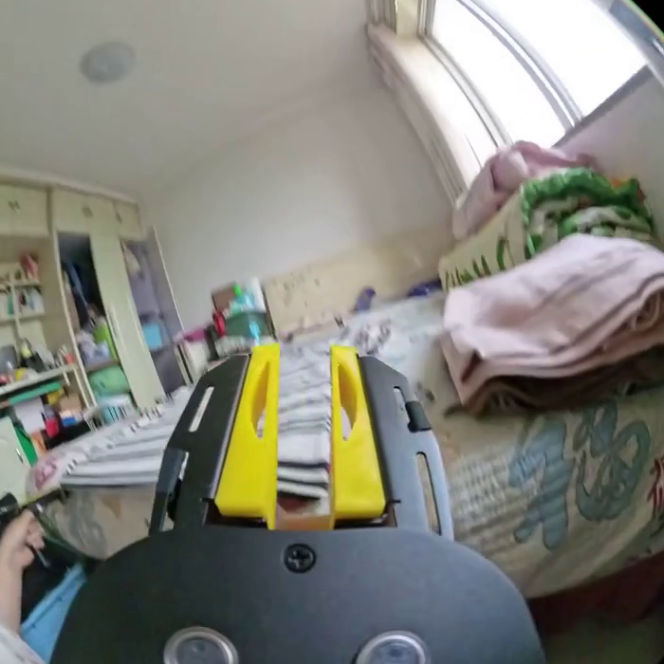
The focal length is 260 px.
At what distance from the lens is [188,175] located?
481.5 cm

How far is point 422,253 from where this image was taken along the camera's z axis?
4521 mm

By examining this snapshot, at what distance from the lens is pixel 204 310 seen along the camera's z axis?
4914 mm

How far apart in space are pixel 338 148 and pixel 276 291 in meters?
3.03

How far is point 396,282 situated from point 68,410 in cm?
572.1

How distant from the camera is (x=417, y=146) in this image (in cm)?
430.4

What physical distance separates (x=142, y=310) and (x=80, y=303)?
4.446ft

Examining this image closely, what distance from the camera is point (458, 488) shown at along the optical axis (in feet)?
1.38

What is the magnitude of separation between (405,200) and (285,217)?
87.77 inches

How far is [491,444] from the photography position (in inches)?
18.44

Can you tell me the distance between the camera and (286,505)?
0.46 m

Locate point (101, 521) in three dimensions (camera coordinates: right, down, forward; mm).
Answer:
(-766, 635, 524)

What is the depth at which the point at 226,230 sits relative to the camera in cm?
483.4

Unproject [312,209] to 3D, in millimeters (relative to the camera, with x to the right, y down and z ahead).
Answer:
(-309, -2279, 4682)

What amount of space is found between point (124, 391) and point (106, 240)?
3005mm

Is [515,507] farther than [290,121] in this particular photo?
No

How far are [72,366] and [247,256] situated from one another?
12.003 feet

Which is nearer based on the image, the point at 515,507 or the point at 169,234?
the point at 515,507

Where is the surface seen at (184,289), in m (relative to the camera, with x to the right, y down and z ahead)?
(-3.010, -0.926, 4.927)

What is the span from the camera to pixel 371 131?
171.92 inches

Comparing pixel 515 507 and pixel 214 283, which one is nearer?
pixel 515 507
